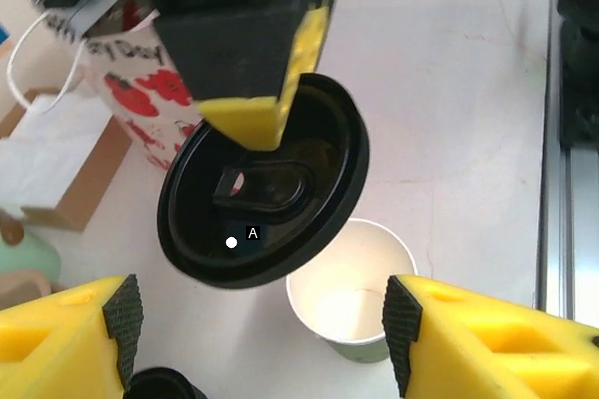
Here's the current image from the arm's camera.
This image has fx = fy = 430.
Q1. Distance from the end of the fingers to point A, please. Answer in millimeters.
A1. 72 mm

